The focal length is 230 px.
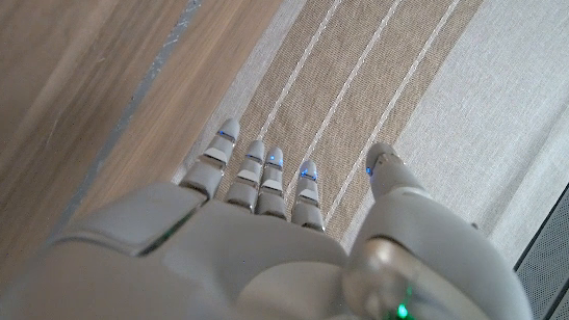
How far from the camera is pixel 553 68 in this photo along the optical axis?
51.6 centimetres

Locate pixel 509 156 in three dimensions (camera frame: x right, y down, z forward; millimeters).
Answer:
(549, -8, 527)

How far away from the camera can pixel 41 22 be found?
12.9cm

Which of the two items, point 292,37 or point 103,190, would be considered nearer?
point 103,190

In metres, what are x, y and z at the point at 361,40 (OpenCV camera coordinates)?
(0.169, -0.241, 0.493)

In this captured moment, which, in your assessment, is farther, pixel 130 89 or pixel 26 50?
pixel 130 89

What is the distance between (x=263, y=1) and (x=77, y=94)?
0.313 m

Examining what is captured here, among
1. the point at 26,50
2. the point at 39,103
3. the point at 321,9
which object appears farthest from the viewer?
the point at 321,9

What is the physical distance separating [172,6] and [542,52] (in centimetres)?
78.4

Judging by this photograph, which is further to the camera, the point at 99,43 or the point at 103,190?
the point at 103,190

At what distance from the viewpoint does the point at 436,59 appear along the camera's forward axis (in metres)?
0.503

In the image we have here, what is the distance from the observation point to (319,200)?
0.514m

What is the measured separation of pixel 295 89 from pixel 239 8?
199 millimetres

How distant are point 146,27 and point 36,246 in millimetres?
212

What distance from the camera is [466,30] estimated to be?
1.644ft

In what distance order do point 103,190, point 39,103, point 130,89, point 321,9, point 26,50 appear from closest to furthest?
point 26,50 < point 39,103 < point 130,89 < point 103,190 < point 321,9

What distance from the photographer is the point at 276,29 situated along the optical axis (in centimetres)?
48.5

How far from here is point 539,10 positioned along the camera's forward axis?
505 mm

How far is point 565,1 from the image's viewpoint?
1.661 ft

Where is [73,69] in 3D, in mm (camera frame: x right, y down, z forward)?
(-135, -54, 159)

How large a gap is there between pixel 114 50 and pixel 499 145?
28.82 inches

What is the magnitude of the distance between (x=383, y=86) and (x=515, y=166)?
1.264 feet

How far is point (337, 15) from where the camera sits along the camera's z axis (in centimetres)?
48.8
